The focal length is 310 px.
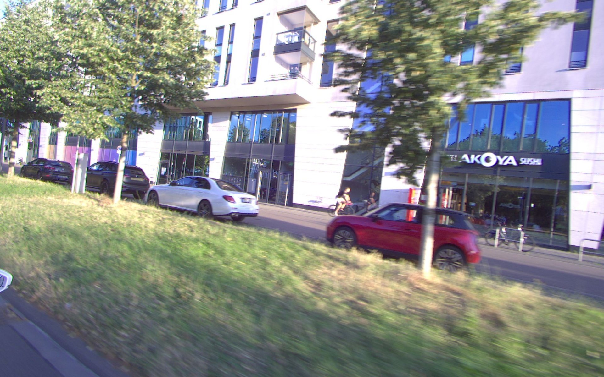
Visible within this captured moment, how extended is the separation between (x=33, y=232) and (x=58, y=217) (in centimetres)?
246

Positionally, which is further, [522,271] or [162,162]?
[162,162]

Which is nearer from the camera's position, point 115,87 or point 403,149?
point 403,149

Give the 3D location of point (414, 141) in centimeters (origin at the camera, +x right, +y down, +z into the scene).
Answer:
(218, -105, 606)

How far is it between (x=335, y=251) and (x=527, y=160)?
44.1 ft

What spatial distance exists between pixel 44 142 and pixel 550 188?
58.5 metres

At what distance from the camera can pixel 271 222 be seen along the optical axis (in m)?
13.2

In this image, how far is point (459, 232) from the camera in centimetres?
685

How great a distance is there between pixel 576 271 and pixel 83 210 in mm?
14975

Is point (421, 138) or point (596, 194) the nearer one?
point (421, 138)

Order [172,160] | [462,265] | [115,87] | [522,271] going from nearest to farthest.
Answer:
1. [462,265]
2. [522,271]
3. [115,87]
4. [172,160]

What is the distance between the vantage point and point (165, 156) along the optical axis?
1194 inches

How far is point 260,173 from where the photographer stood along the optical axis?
95.3ft

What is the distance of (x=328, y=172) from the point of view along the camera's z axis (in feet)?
68.8

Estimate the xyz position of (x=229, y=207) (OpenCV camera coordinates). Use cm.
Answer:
(-244, 33, 1023)

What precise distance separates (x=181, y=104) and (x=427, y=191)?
929 centimetres

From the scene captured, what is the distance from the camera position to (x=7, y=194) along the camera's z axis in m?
10.4

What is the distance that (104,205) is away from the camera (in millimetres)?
10107

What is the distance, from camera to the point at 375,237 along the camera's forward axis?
303 inches

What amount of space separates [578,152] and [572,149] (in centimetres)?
26

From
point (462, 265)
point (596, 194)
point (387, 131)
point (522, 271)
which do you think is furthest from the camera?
point (596, 194)

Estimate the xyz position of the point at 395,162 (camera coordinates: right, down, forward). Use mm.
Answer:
(1668, -601, 5621)

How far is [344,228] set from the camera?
26.6 feet
